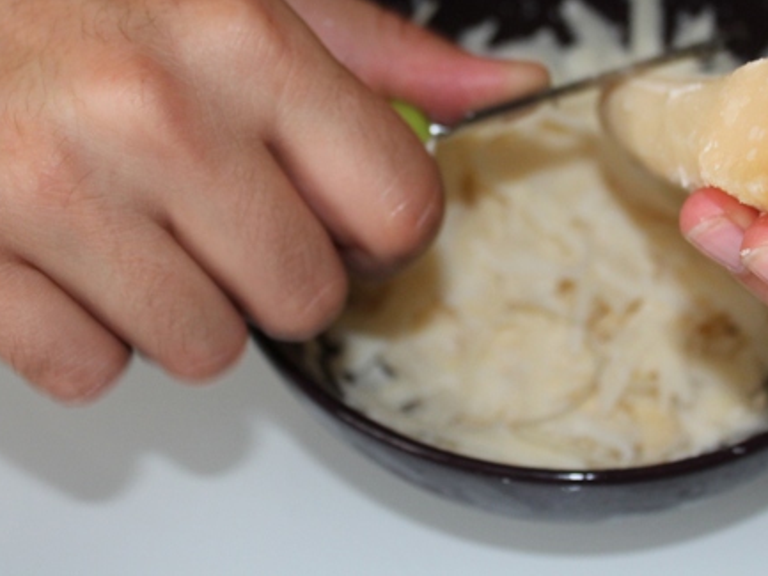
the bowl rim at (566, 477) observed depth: 37.5 cm
